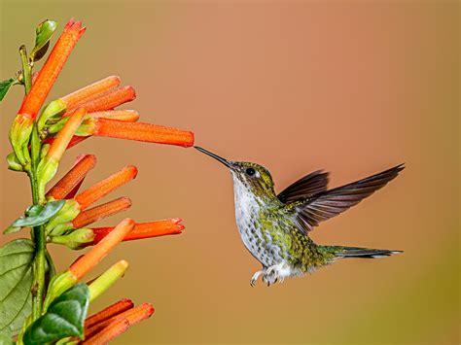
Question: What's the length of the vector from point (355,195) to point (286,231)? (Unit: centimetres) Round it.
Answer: 3 cm.

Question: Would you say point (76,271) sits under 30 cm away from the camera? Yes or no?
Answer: Yes.

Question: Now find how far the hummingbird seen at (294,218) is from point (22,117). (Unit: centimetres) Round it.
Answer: 15 cm.

